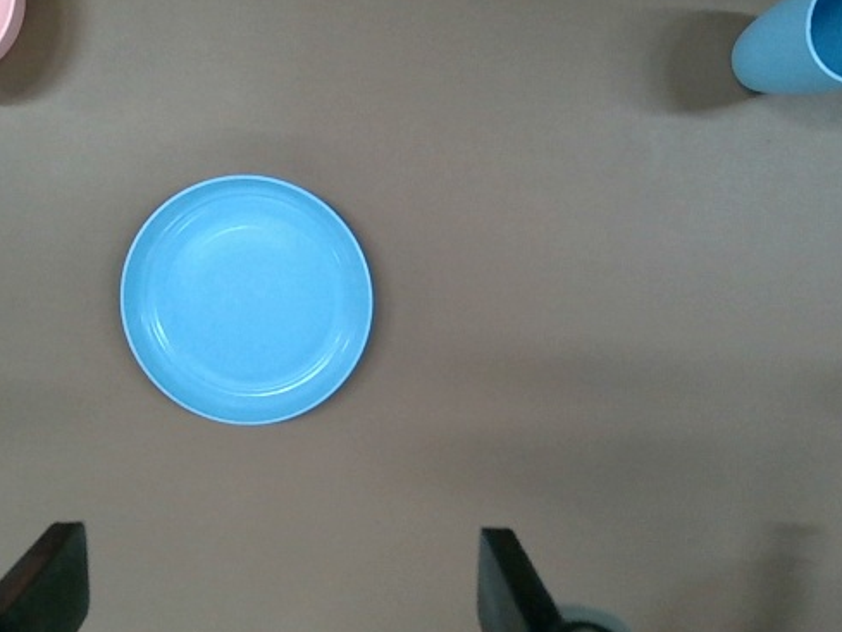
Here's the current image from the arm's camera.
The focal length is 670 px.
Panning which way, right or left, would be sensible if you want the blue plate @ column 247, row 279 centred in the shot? left
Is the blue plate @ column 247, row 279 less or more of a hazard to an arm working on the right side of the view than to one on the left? less
